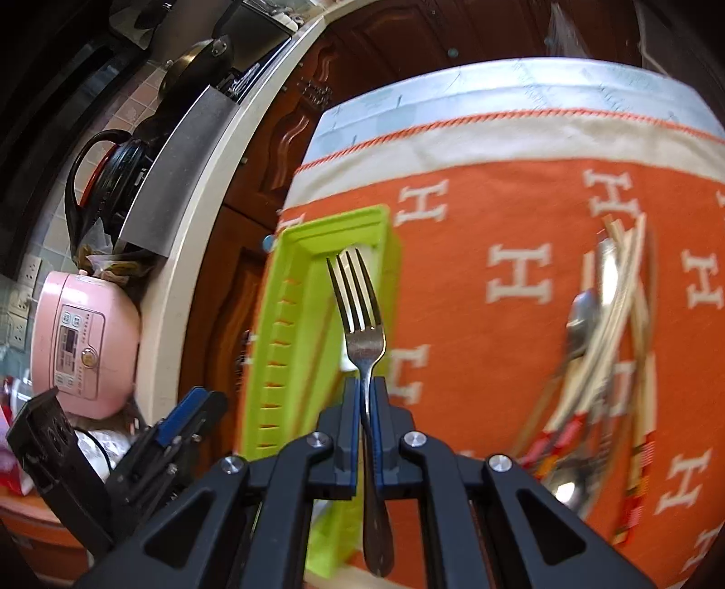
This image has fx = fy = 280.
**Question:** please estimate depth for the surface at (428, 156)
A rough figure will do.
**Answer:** 0.24 metres

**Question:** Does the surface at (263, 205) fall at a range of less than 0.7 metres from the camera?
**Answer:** yes

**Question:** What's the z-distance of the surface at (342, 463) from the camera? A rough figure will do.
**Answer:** 0.07 metres

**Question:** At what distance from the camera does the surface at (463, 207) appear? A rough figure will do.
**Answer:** 0.21 metres

